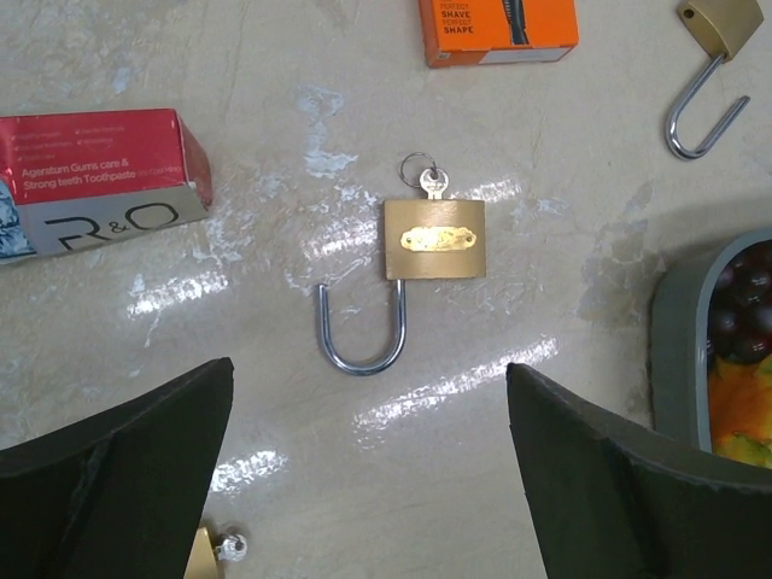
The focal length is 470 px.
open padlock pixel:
(436, 239)
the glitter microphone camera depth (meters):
Not in the image
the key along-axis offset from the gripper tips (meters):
0.17
